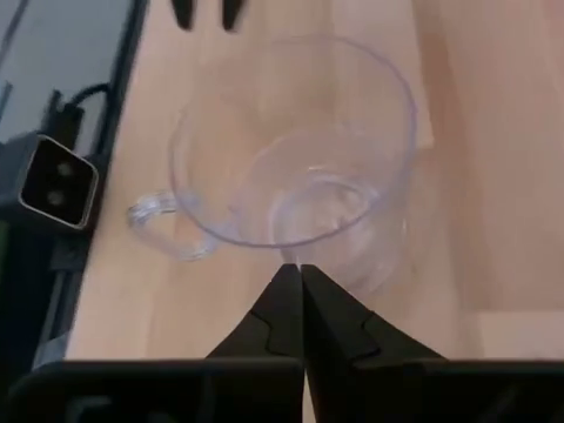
Let me know the depth of the point at x=92, y=327.

~19.3 centimetres

The point at x=370, y=246 and the point at x=351, y=176: distance?

~3.6 centimetres

Give me the depth of the point at x=172, y=257.

~19.7 centimetres

Depth difference? the point at x=94, y=284 vs. the point at x=370, y=246.

~3.4 centimetres

How far off is the point at x=232, y=357 from whoever took this picture?

~5.8 centimetres

